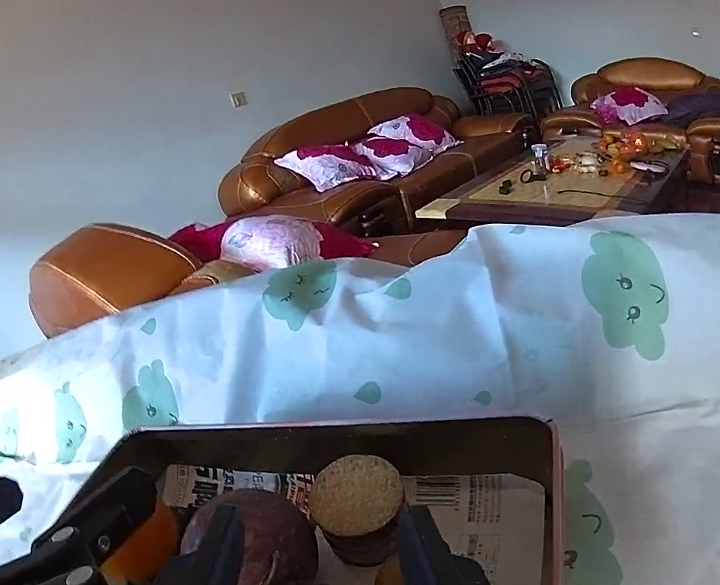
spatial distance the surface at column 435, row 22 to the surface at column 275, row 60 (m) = 1.97
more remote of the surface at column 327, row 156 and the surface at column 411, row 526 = surface at column 327, row 156
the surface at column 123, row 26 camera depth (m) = 2.13
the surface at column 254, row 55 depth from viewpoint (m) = 2.73
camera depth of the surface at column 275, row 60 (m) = 2.85
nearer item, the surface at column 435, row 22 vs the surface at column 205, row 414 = surface at column 205, row 414
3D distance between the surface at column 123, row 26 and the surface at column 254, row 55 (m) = 0.87
